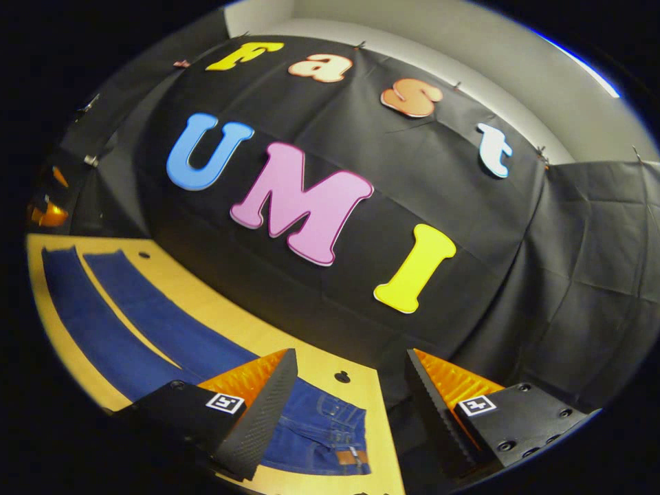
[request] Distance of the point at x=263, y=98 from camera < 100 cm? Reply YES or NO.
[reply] YES
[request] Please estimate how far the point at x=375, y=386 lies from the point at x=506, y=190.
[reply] 90.5 cm
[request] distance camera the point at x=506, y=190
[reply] 57.5 cm
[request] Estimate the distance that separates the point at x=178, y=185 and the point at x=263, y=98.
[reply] 44.8 cm
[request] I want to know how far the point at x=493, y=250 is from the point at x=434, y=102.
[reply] 63.6 cm
